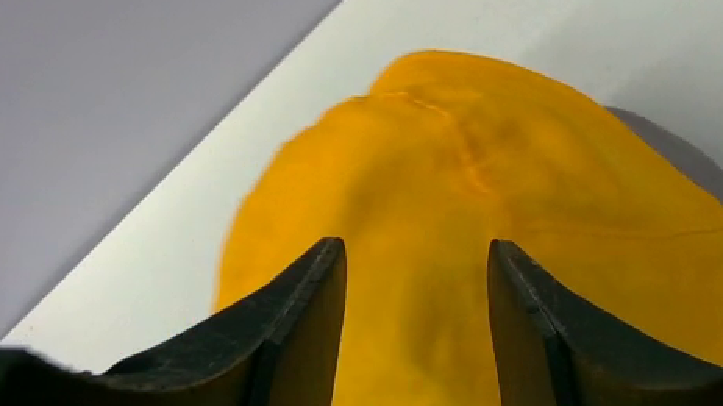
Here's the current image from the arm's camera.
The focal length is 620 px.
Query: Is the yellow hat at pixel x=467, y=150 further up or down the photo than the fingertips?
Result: up
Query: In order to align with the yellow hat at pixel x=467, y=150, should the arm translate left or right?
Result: right
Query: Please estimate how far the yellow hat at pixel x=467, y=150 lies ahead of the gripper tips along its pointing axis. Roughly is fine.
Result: roughly 4 cm
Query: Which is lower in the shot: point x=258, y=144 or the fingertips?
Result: the fingertips
